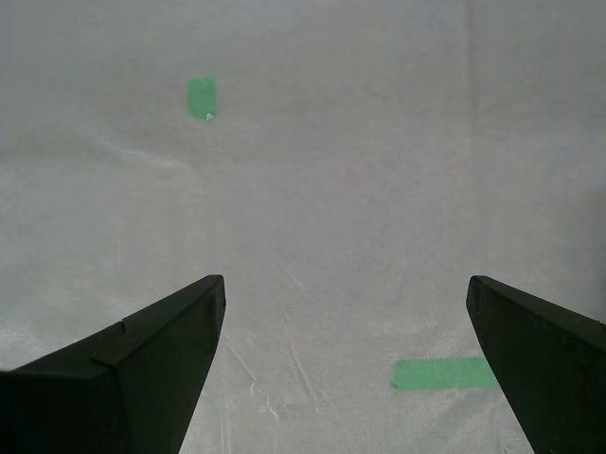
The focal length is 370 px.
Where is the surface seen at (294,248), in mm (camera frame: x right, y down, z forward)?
(-11, 11, 238)

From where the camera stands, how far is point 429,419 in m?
0.234

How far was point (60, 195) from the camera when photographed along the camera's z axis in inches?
9.55

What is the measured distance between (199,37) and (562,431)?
0.878 feet

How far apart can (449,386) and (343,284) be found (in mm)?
94

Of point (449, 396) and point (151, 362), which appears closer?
point (151, 362)

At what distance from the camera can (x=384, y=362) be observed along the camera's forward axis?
9.26 inches

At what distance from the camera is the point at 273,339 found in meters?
0.237

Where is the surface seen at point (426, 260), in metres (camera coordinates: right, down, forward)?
(0.073, 0.019, 0.236)

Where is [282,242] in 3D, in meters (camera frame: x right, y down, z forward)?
(-0.018, 0.008, 0.238)

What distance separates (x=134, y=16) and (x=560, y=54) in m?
0.278

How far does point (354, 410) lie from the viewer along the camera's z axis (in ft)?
0.771

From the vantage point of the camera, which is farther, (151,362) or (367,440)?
(367,440)

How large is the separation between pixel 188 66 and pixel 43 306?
0.185 metres

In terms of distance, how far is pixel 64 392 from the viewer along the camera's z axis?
47 millimetres

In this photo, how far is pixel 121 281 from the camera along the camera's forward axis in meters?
0.240

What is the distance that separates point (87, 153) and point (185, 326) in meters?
0.215

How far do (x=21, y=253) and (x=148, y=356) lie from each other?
0.239 m

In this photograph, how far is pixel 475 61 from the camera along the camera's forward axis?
0.237 m

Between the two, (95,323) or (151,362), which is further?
(95,323)

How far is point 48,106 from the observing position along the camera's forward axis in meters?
0.244
